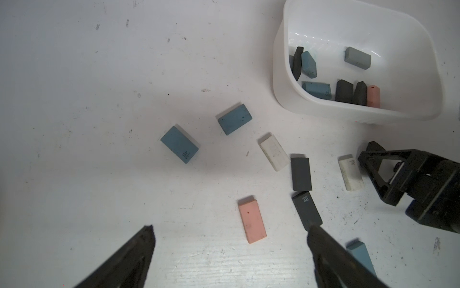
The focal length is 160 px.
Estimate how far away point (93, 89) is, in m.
0.21
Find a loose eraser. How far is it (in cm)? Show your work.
Location: (251, 222)
Edges: (243, 224), (261, 218)
Size in the image = sqrt((261 - 243)^2 + (224 - 218)^2) = 19 px
Physical size: about 2.5 cm
Distance from the camera = focal length * physical size / size in the image = 160 * 2.5 / 19 = 21.1 cm
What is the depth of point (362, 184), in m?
0.24
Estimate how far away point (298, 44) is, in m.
0.28
